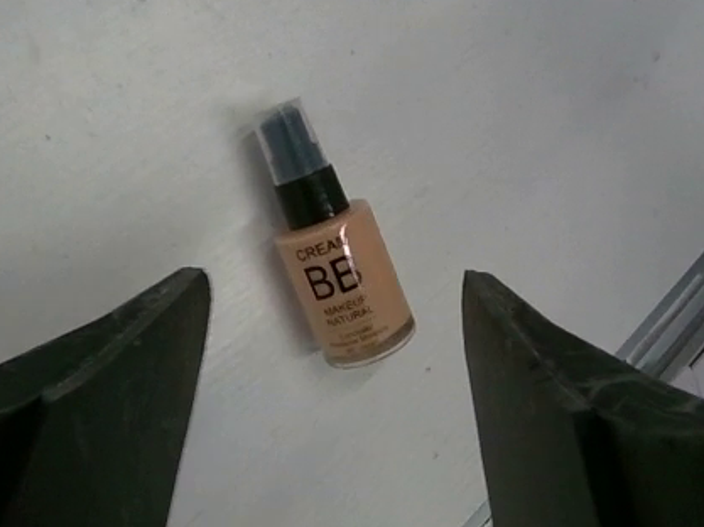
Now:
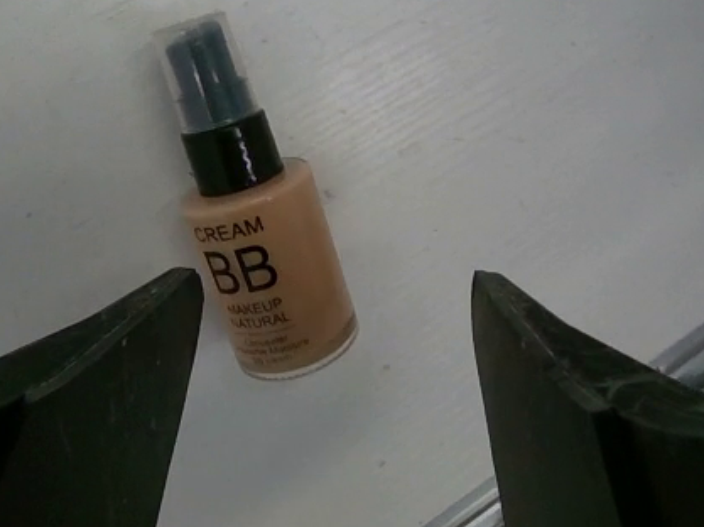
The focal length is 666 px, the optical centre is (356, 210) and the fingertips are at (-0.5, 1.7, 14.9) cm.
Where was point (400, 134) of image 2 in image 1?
[415, 181]
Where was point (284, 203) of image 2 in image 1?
[354, 227]
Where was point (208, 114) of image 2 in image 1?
[293, 169]
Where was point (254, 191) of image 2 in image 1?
[330, 221]
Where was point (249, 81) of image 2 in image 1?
[319, 145]
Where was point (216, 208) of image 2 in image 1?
[304, 235]
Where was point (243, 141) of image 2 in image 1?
[320, 185]
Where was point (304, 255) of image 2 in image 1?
[372, 266]
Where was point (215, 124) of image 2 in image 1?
[298, 175]
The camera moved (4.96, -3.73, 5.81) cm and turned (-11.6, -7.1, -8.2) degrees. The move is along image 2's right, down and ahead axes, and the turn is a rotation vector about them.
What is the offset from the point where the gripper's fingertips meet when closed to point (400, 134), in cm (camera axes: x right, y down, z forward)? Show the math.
Same point in image 1: (415, 181)
Lens distortion: small
With the camera's turn undone = (415, 181) rotated by (11.6, 7.1, 8.2) degrees = (516, 57)
Shift in x = 516 - 400 = 116 px
Pixels from centre = 516 - 356 = 160 px
Depth = (focal length * move right - pixels from centre * move ahead) / shift = (666 * 4.96 - 160 * 5.81) / 116 = (3303.36 - 929.6) / 116 = 2373.76 / 116 = 20.5 cm
Right of the camera = (x - centre x) * depth / focal length = (400 - 356) * 20.5 / 666 = 1.4 cm
Down from the camera = (y - centre y) * depth / focal length = (134 - 210) * 20.5 / 666 = -2.3 cm
From the fingertips = (right, down, depth) - fingertips = (1.4, -2.3, 20.5) - (-0.5, 1.7, 14.9) = (1.9, -4.0, 5.6) cm
Is that point where the fingertips would close? no
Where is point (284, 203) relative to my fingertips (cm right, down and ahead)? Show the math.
Same point in image 1: (354, 227)
Lens distortion: small
With the camera's turn undone = (354, 227) rotated by (11.6, 7.1, 8.2) degrees = (445, 96)
Shift in x = 445 - 284 = 161 px
Pixels from centre = 445 - 356 = 89 px
Depth = (focal length * move right - pixels from centre * move ahead) / shift = (666 * 4.96 - 89 * 5.81) / 161 = (3303.36 - 517.09) / 161 = 2786.27 / 161 = 17.3 cm
Right of the camera = (x - centre x) * depth / focal length = (284 - 356) * 17.3 / 666 = -1.9 cm
Down from the camera = (y - centre y) * depth / focal length = (203 - 210) * 17.3 / 666 = -0.2 cm
From the fingertips = (right, down, depth) - fingertips = (-1.9, -0.2, 17.3) - (-0.5, 1.7, 14.9) = (-1.4, -1.9, 2.4) cm
Is that point where the fingertips would close? no
